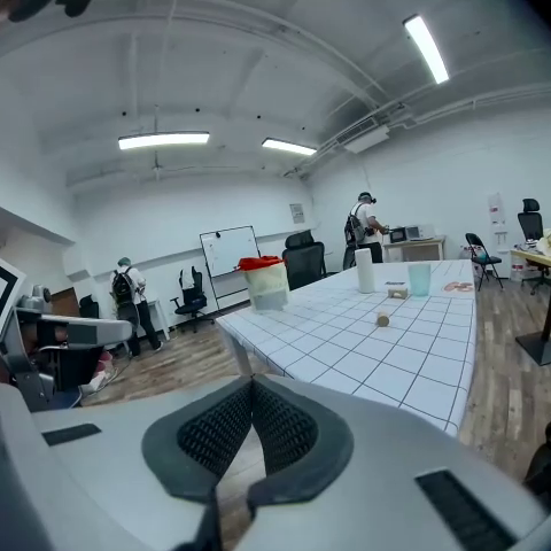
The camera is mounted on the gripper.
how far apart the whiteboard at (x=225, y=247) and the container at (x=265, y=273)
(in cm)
303.8 cm
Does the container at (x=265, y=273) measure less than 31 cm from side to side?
yep
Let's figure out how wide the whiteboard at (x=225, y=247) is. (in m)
1.136 m
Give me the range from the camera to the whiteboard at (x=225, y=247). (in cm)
351.7 cm
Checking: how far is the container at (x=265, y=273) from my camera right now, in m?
0.657 m
